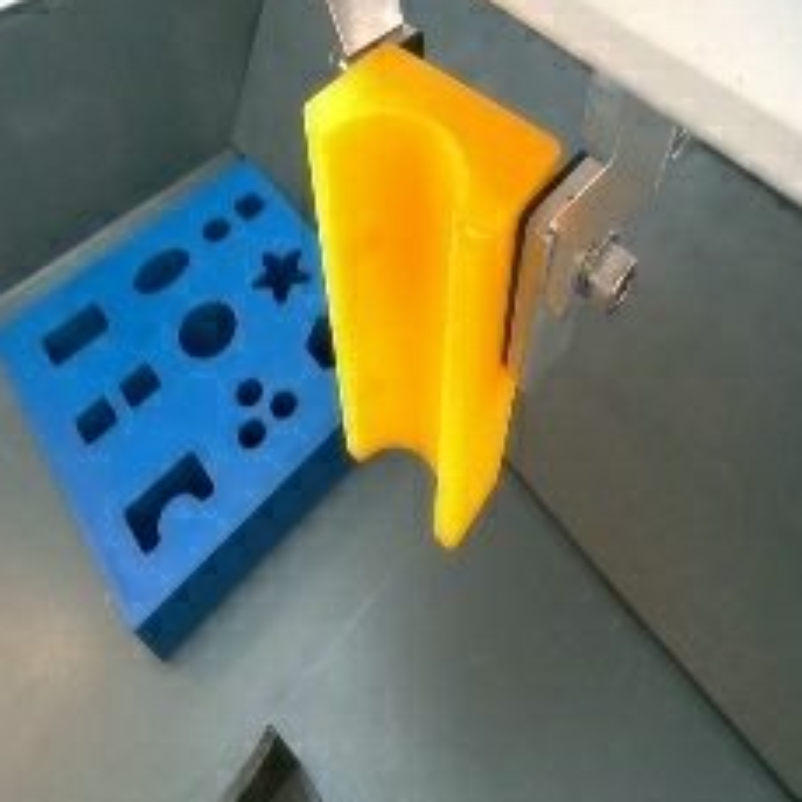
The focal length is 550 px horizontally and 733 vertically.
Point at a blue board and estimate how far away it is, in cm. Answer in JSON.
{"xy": [180, 393], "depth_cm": 38.5}
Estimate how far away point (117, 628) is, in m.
0.362
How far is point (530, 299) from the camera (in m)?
0.109
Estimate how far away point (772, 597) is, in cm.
32.4
